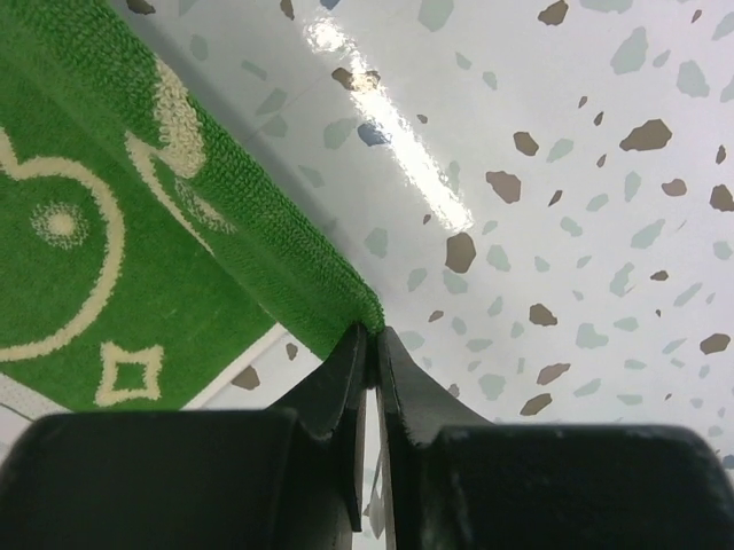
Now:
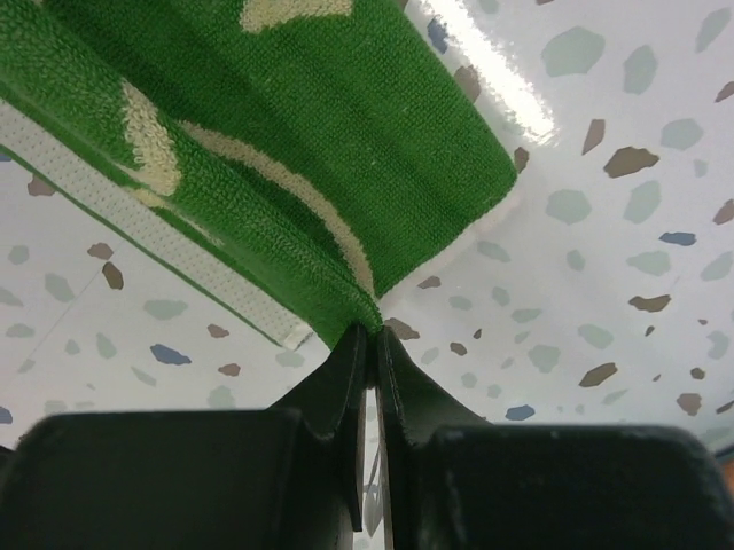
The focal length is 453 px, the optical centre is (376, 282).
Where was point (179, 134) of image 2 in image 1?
moved
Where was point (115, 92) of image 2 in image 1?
moved
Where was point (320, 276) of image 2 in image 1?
moved
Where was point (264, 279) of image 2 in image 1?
moved
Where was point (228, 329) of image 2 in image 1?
hidden
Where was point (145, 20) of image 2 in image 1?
out of view
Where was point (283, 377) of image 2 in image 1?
hidden
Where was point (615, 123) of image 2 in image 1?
hidden
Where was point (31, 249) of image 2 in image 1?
out of view
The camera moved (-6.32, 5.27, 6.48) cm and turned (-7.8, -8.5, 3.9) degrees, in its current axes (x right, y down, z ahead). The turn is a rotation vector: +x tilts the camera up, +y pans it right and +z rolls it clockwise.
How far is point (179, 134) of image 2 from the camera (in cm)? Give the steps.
In image 1: it moved, so can't triangulate
Depth by eye: about 12.3 cm
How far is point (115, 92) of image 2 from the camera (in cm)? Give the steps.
In image 1: it moved, so can't triangulate
Depth by eye: about 11.7 cm
